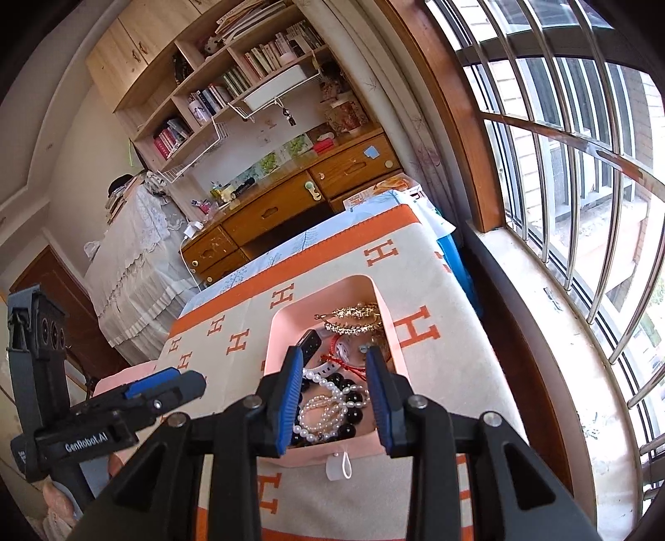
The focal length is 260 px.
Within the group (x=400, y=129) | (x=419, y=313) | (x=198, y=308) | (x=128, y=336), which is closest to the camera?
(x=419, y=313)

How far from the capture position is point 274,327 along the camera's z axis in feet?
0.947

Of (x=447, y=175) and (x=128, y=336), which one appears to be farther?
(x=128, y=336)

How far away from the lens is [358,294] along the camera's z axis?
11.53 inches

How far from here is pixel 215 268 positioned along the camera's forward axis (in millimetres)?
1257

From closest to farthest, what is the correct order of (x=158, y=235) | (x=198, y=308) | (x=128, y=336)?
(x=198, y=308) → (x=158, y=235) → (x=128, y=336)

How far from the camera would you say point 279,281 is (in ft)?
1.506

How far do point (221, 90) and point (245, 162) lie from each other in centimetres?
51.3

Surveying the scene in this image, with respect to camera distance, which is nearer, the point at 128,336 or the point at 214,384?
the point at 214,384

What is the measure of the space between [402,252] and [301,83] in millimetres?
1045

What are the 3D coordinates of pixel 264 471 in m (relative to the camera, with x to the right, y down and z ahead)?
(-0.069, 0.185, 0.200)

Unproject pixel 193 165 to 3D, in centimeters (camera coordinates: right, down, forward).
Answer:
(-80.4, -69.6, 118.3)

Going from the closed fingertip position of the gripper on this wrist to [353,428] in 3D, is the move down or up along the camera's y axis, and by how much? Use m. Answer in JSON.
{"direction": "down", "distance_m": 0.081}

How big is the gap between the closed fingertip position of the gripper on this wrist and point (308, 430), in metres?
0.122

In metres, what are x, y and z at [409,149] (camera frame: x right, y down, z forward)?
(0.292, -0.528, 0.846)

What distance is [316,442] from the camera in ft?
0.628

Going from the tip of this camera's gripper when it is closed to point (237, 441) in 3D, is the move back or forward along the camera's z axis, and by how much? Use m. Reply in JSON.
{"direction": "back", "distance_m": 0.071}

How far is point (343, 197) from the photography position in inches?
39.71

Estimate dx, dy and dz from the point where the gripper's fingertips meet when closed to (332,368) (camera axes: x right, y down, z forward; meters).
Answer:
(-0.002, 0.041, 0.105)

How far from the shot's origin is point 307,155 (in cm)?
113.4

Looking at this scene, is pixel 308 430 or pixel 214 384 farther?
pixel 214 384

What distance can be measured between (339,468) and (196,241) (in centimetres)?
127.9

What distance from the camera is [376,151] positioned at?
87.3 centimetres

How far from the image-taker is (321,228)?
0.545 metres

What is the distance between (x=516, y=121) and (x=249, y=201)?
1.019 meters

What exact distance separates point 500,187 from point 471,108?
27.1 cm

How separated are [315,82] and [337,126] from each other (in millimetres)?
316
